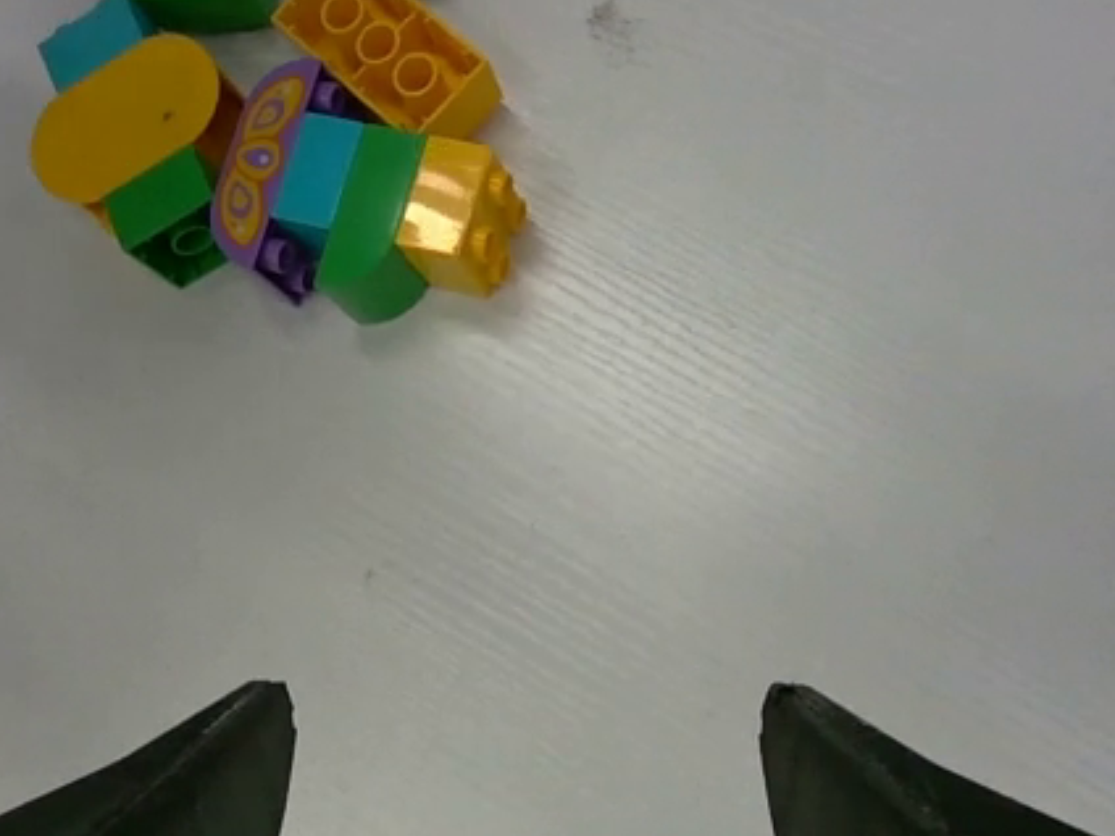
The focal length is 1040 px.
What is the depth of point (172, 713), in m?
0.306
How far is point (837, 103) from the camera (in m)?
0.286
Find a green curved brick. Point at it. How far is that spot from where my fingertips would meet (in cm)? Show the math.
Where the fingertips would meet: at (522, 706), depth ≈ 14.9 cm
Green curved brick: at (364, 274), depth ≈ 27.7 cm
Forward = object depth − fingertip depth = 27.7 − 14.9 = 12.8 cm
Right of the fingertips ≈ -4.2 cm
Down from the fingertips ≈ -9.7 cm
Total distance = √(forward² + right² + down²) = √(12.8² + (-4.2)² + (-9.7)²) = 16.6 cm
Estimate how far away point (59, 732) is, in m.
0.313
